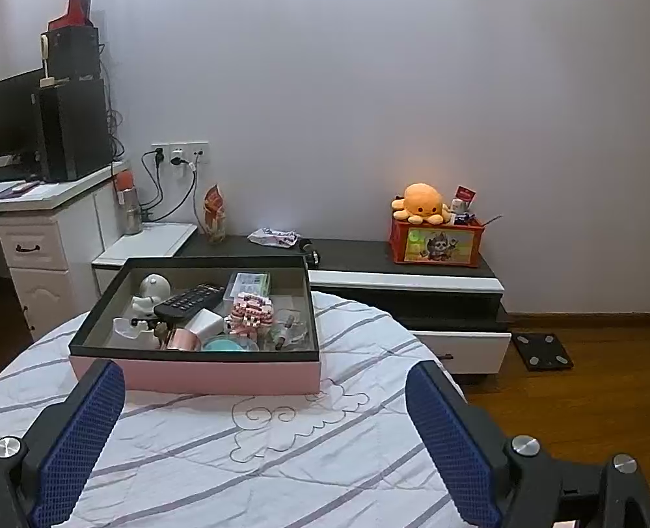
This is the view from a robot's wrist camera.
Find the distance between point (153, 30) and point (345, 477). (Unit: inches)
It comes to 63.8in.

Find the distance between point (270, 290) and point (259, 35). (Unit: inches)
It comes to 45.1in.

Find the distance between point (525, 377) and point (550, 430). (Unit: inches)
It comes to 11.6in.

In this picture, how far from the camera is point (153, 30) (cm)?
Somewhere near 128.5cm.

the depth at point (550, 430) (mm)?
1191mm from the camera.

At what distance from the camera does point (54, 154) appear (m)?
Looks like 1.161m.

